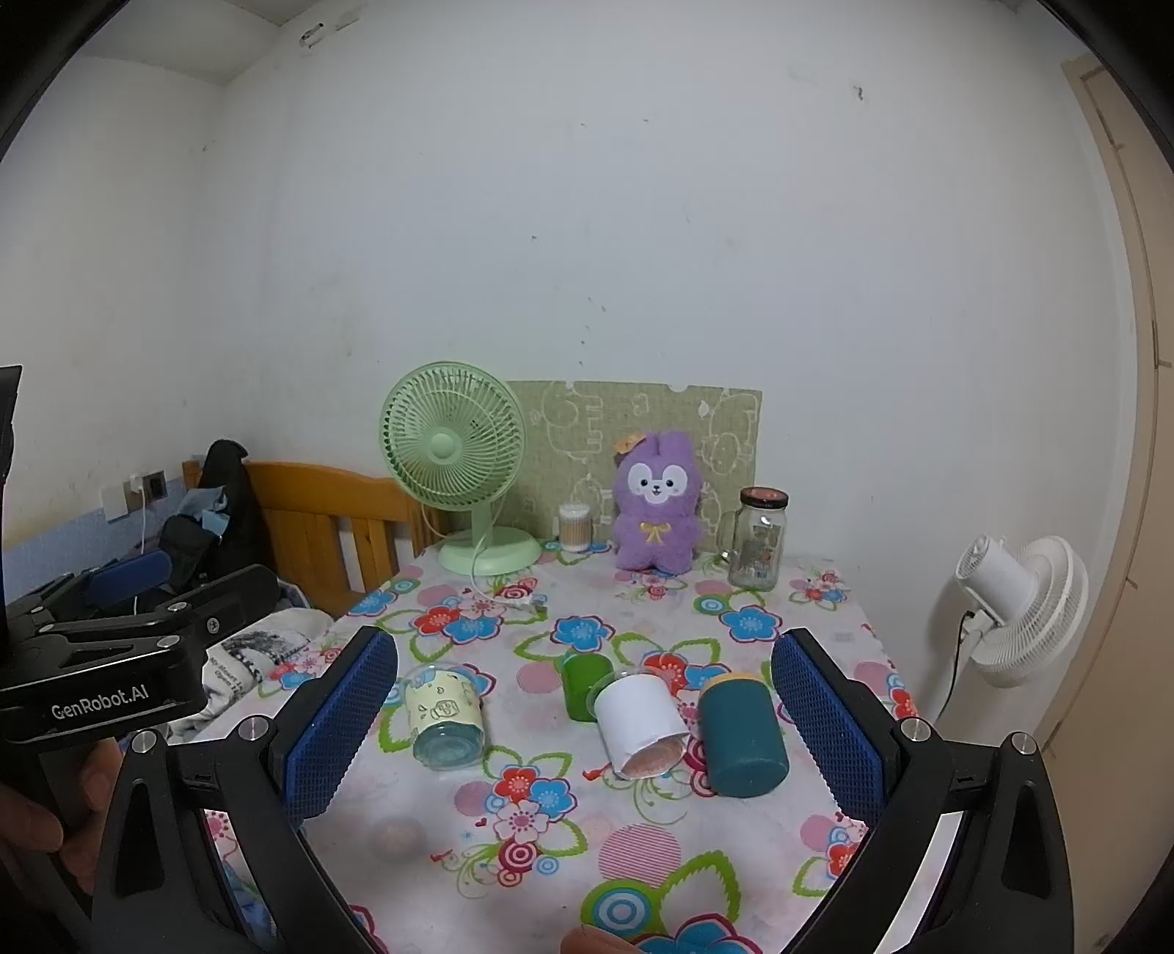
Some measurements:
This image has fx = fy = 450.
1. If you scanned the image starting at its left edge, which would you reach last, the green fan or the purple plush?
The purple plush
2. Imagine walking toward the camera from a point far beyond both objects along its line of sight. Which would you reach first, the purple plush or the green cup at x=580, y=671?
The purple plush
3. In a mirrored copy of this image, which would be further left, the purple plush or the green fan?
The purple plush
